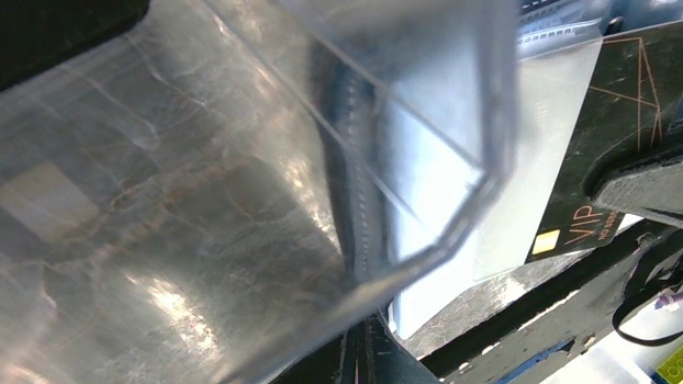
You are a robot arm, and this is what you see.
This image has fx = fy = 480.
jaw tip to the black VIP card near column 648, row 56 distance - 10.3cm.
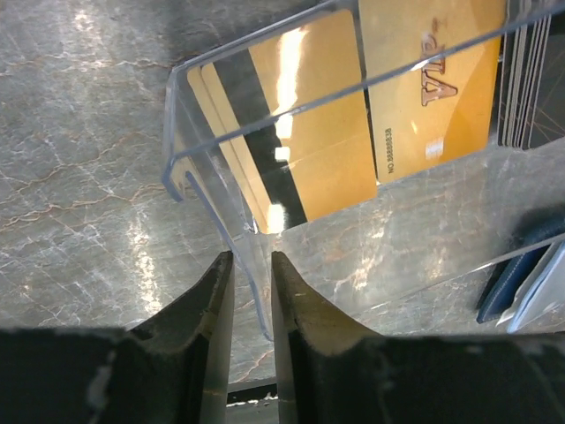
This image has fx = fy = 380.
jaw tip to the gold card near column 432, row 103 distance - 10.0cm.
